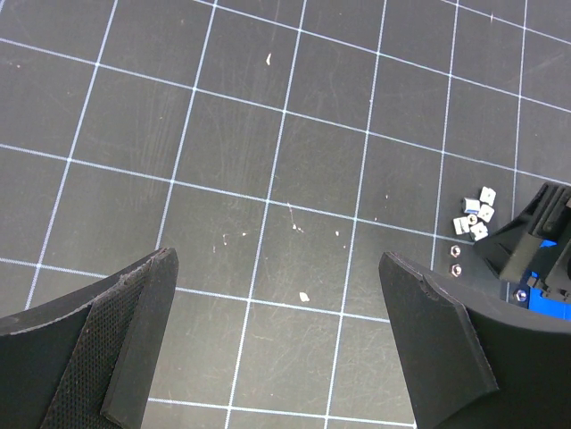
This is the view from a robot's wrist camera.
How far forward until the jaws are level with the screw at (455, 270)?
13.6 cm.

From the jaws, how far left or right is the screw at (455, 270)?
20.9 cm to the right.

